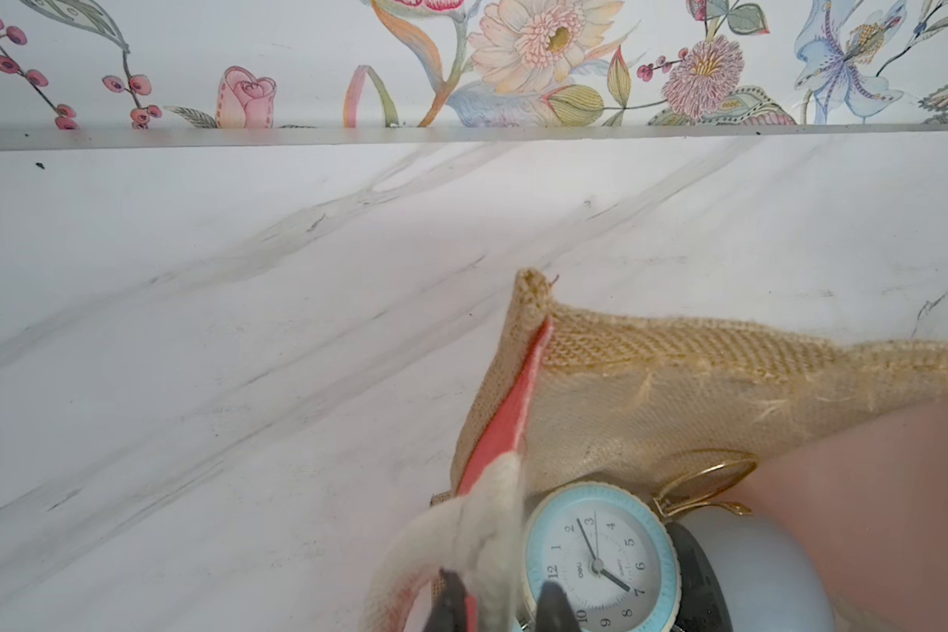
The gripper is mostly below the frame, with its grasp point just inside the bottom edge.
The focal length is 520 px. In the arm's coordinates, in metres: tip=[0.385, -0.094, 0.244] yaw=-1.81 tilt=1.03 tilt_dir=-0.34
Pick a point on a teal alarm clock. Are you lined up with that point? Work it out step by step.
Teal alarm clock: at (599, 546)
Going straight down, the gripper lands at: (504, 615)
Gap right in the image ≈ 0.076 m
Gap up in the image ≈ 0.039 m
Image right, in the arm's axes = (cos(yaw), sin(yaw)) = (cos(-1.81), sin(-1.81)) = (-0.237, -0.972)
Image up, in the arm's axes = (-sin(yaw), cos(yaw)) = (0.972, -0.237)
Move = gap right · image right + gap up · image up = 0.076 · (-0.237, -0.972) + 0.039 · (0.972, -0.237) = (0.020, -0.083) m
Target = tip + move = (0.385, -0.094) + (0.020, -0.083) = (0.405, -0.177) m
Length of the move = √(0.020² + (-0.083)²) = 0.085 m
Lined up (within 0.02 m)? 0.085 ≥ 0.02, so no
